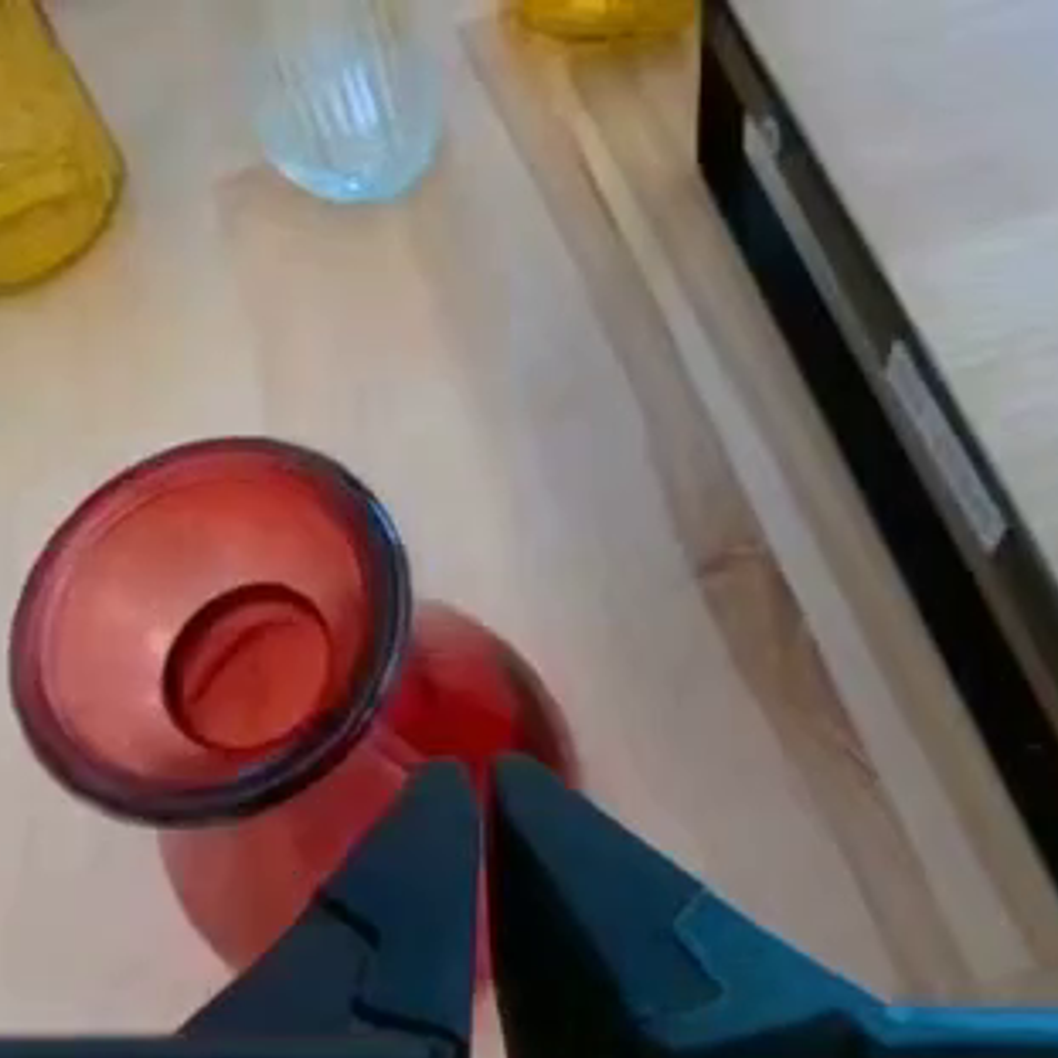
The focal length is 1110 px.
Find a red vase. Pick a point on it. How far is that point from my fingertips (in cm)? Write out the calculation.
Where the fingertips would meet: at (477, 801), depth: about 10.9 cm
Red vase: at (246, 682), depth: about 12.2 cm
Forward = object depth - fingertip depth = 12.2 - 10.9 = 1.3 cm
Right of the fingertips: about -2.4 cm
Down from the fingertips: about -1.1 cm
Distance = sqrt(forward^2 + right^2 + down^2) = sqrt(1.3^2 + (-2.4)^2 + (-1.1)^2) = 2.9 cm
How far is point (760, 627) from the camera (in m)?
0.20
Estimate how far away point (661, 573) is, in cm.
21.4
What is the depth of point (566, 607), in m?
0.22
